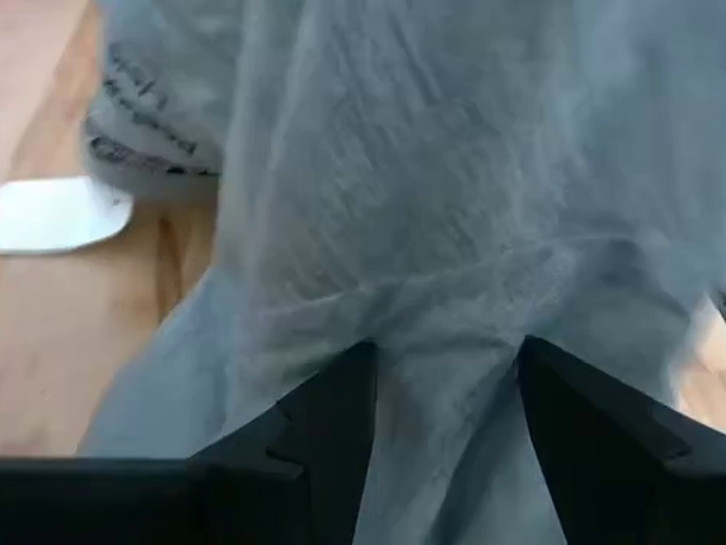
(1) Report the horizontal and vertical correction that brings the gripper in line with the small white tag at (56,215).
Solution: Just 146 mm to the left and 14 mm up.
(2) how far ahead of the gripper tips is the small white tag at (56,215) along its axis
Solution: About 87 mm.
